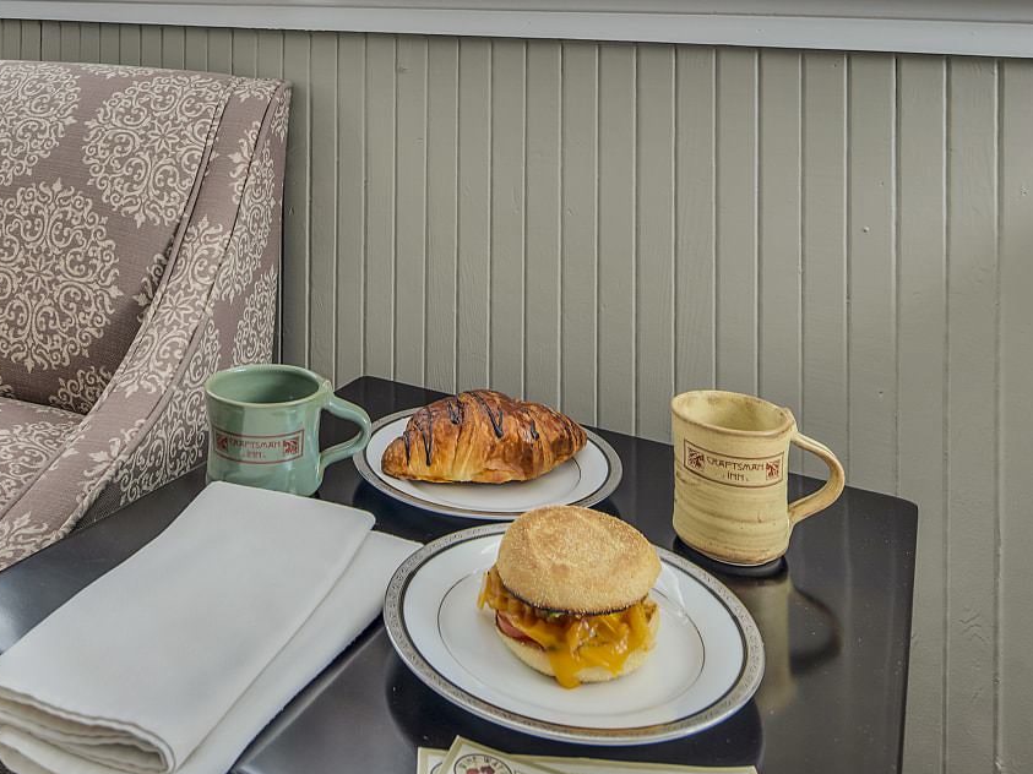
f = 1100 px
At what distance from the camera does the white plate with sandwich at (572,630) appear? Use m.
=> 0.504 m.
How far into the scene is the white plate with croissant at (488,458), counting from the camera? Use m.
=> 0.731 m.
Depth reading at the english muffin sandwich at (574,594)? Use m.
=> 0.503 m.
